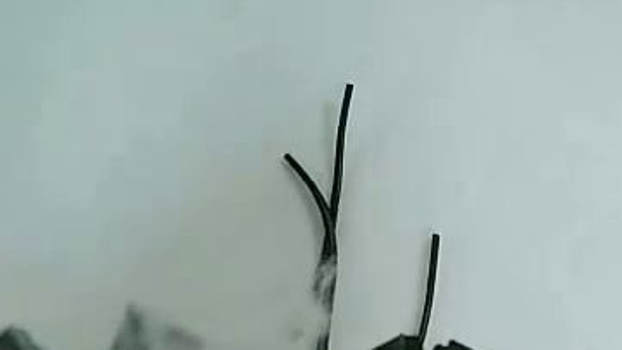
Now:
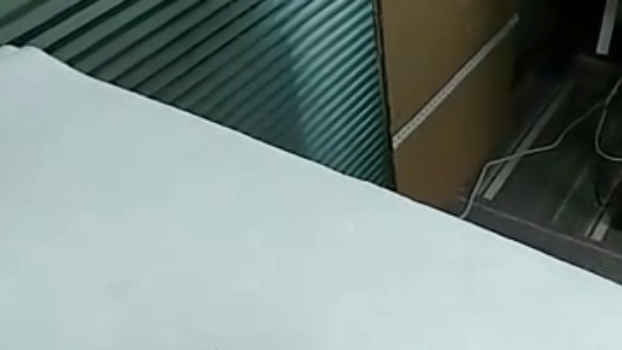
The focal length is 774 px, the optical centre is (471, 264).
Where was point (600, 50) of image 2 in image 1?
out of view
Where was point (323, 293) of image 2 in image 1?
[464, 5]
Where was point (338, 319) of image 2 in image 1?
[485, 37]
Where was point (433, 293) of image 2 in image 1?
out of view
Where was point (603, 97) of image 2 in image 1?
out of view
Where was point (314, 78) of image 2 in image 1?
out of view
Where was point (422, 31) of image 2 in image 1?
out of view
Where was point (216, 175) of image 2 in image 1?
out of view
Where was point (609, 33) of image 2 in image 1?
out of view
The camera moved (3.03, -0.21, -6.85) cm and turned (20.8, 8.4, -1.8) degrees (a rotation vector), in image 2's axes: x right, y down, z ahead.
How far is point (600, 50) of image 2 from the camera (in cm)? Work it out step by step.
Same point in image 1: out of view, so can't triangulate
Depth ≈ 185.7 cm
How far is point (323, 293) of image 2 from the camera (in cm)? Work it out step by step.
Same point in image 1: (464, 5)
Lens distortion: small
Corrected for the turn = (464, 5) rotated by (-20.8, -8.4, 1.8) degrees = (355, 292)
Disparity in x = 355 - 323 = 32 px
Pixels from centre = 355 - 471 = -116 px
Depth = (focal length * move right - pixels from centre * move ahead) / disparity = (774 * 3.03 - (-116) * (-6.85)) / 32 = (2345.22 - 794.6) / 32 = 1550.62 / 32 = 48.5 cm
